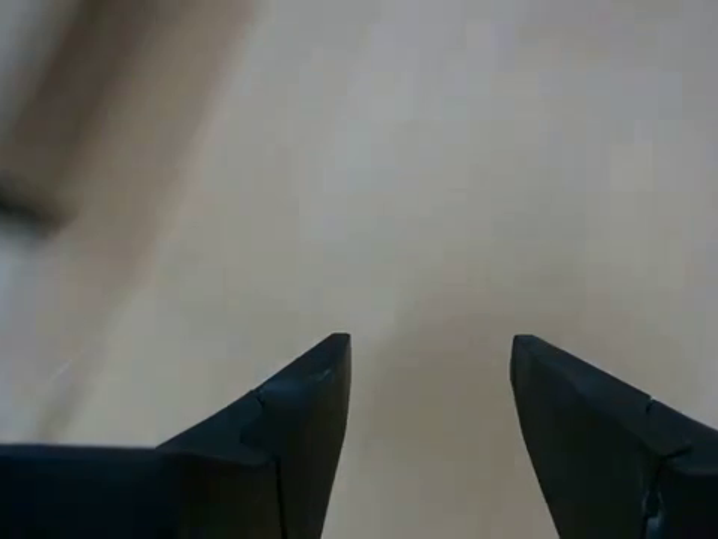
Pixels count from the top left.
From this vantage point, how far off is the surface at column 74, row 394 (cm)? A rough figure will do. 17 centimetres.
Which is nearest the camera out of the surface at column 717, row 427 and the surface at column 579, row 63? The surface at column 717, row 427.
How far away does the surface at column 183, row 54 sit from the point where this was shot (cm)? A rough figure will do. 18 centimetres.
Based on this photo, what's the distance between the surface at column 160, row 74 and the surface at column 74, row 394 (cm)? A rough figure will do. 12 centimetres.
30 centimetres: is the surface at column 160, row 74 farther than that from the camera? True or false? False.
